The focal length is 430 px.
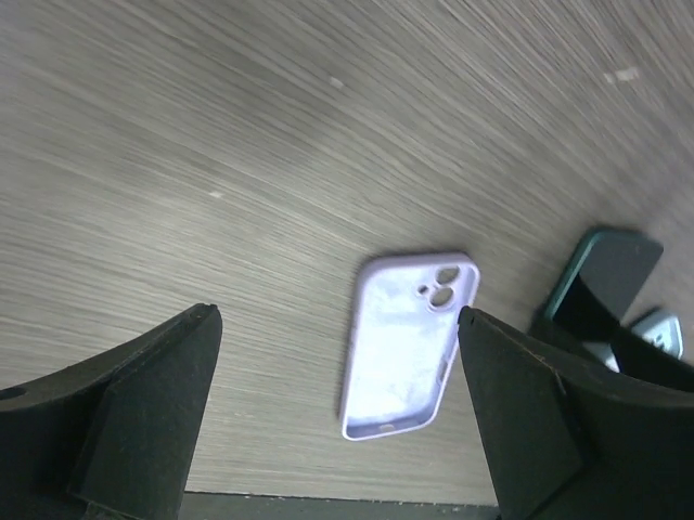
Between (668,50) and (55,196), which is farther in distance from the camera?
(668,50)

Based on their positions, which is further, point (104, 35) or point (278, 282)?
point (278, 282)

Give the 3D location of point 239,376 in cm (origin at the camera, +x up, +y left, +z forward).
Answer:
(-6.9, 6.6, 25.8)

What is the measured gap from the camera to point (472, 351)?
5.23 inches

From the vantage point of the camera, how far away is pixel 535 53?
203 mm

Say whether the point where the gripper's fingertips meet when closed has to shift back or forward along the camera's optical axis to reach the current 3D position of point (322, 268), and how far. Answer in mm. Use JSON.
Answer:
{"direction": "forward", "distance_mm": 84}

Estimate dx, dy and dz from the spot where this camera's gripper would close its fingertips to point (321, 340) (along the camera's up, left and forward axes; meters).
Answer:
(-0.030, 0.013, 0.113)

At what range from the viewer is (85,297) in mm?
200

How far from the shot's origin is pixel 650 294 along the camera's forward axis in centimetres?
35.0

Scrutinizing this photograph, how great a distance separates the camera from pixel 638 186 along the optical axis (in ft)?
0.91

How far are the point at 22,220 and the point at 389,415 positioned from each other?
10.31 inches

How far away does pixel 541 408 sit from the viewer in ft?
0.28

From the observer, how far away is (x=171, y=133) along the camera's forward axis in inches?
6.83

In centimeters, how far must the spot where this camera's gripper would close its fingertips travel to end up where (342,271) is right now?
9.1

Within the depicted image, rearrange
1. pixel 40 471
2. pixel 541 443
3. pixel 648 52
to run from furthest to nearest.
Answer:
pixel 648 52, pixel 541 443, pixel 40 471

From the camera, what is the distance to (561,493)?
8.0 centimetres

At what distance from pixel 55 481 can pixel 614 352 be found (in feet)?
1.21

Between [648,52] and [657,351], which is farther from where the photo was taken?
[657,351]

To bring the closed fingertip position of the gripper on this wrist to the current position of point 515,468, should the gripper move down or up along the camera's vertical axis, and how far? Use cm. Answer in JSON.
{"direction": "down", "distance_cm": 3.1}

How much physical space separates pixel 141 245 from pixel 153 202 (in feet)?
0.07

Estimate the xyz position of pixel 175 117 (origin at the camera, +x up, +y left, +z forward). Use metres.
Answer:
(0.058, 0.070, 0.171)

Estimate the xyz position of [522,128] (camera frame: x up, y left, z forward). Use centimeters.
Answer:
(7.1, -9.2, 22.4)

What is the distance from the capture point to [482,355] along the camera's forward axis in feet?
0.41

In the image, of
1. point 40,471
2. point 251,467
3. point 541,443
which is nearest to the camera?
point 40,471

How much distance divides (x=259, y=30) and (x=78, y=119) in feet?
0.25

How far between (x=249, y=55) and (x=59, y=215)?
103mm

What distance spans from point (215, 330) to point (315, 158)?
0.313ft
